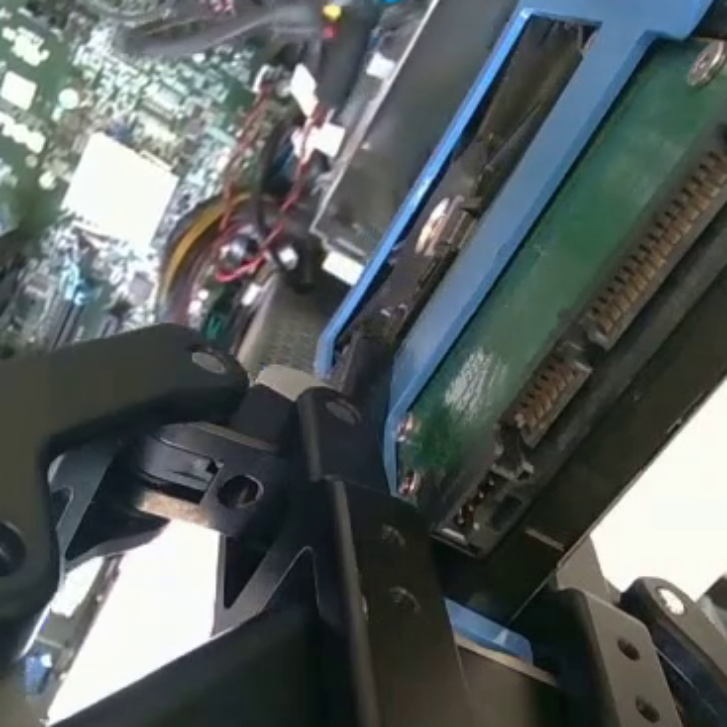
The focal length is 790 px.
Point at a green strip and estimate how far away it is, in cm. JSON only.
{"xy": [660, 115], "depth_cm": 9.5}
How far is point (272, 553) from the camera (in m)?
0.10
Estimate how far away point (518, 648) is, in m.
0.11
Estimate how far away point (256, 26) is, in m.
0.20
